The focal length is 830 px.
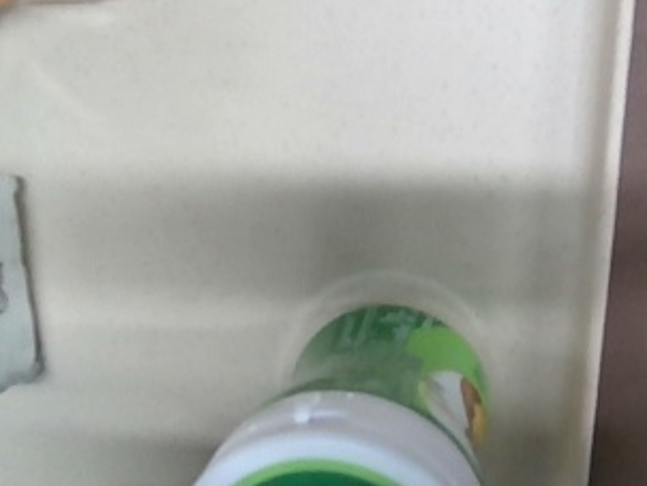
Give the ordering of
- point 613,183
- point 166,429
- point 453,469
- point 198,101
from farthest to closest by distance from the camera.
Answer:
1. point 166,429
2. point 198,101
3. point 613,183
4. point 453,469

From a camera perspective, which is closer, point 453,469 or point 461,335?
point 453,469

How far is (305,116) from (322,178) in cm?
1.6

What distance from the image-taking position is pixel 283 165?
8.32 inches

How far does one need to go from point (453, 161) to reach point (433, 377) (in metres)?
0.057

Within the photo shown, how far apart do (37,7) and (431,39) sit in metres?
0.101

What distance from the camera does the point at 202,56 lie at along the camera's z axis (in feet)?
0.689

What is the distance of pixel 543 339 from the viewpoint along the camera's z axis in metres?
0.205

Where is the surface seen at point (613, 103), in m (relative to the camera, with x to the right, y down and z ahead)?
(0.069, -0.033, 0.189)

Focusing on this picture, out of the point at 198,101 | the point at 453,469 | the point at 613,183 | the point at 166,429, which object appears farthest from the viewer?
the point at 166,429

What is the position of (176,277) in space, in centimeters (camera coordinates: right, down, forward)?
(-3.8, 0.9, 22.4)

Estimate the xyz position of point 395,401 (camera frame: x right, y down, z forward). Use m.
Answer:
(0.013, 0.028, 0.146)

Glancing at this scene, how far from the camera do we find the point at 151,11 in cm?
21.1

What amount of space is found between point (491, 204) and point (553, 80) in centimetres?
3.4

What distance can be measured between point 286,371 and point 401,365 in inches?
2.25

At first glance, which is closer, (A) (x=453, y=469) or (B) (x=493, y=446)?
(A) (x=453, y=469)

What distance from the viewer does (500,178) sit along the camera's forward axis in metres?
0.200

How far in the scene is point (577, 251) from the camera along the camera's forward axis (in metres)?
0.198

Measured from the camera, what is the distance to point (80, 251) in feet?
0.749

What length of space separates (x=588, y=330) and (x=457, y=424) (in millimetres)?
59

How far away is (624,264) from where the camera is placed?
199mm

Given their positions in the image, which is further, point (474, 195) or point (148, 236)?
point (148, 236)

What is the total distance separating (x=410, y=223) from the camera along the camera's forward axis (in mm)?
207
